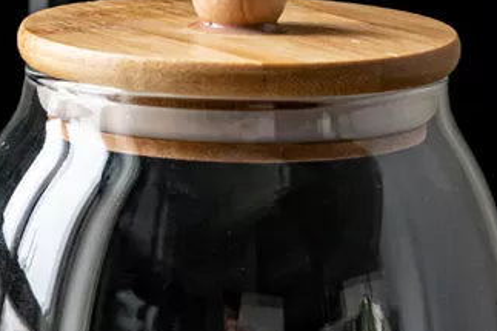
How far does the wooden lid located at (237, 39) lie from the point of view of this shot? Report lengths in centimetres. No need to be exact.
Approx. 101 centimeters.
